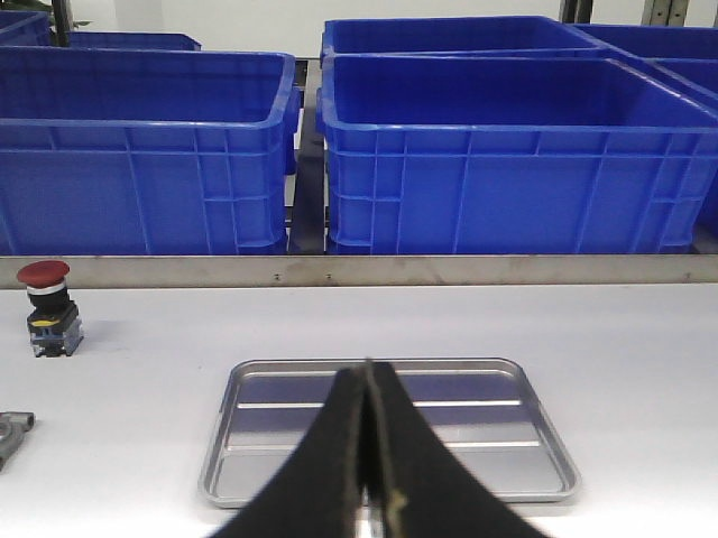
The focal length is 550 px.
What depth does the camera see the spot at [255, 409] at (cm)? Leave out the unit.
41.0
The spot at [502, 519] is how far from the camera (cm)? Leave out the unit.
6.4
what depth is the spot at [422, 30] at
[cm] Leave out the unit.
93.8
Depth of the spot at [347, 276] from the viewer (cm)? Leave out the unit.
58.3
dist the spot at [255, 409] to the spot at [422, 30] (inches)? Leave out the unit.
29.4
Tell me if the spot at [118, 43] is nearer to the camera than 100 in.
yes
